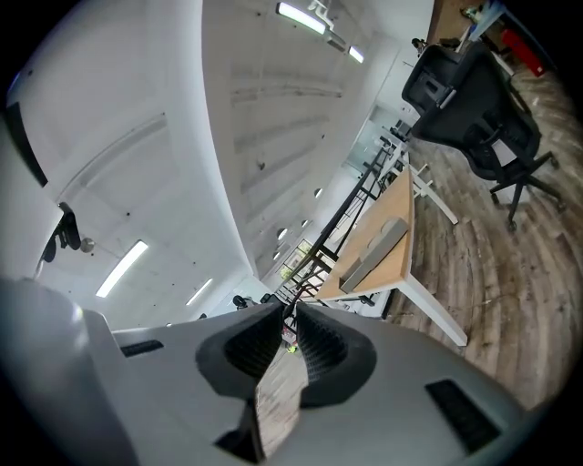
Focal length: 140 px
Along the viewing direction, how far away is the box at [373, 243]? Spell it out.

Fifty-five centimetres

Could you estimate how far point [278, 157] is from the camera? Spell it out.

Four hundred eleven centimetres

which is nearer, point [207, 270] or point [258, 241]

Point [207, 270]

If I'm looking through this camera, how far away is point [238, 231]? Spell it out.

Two hundred twenty-nine centimetres

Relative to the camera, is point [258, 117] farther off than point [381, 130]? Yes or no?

No

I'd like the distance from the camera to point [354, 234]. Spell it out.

One hundred thirty-one centimetres

